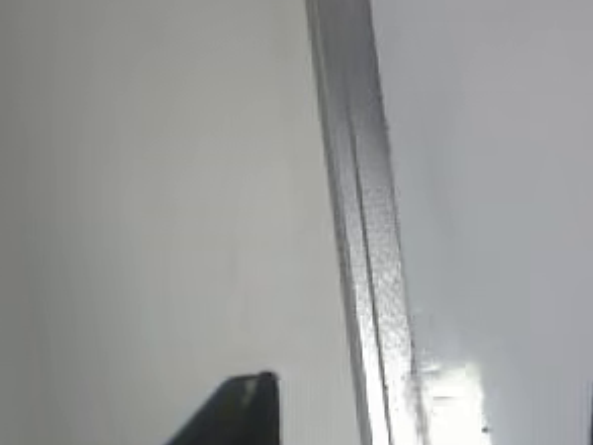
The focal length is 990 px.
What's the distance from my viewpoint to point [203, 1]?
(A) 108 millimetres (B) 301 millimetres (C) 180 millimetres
(B) 301 millimetres

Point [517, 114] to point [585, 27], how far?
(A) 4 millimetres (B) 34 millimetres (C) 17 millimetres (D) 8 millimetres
(B) 34 millimetres

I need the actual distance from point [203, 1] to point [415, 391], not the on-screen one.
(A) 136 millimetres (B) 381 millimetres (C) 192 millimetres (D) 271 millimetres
(A) 136 millimetres

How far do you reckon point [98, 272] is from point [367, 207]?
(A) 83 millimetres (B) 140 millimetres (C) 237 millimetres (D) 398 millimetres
(A) 83 millimetres

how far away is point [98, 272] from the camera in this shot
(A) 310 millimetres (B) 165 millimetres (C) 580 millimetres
(A) 310 millimetres

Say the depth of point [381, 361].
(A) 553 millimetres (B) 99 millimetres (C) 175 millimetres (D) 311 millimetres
(D) 311 millimetres

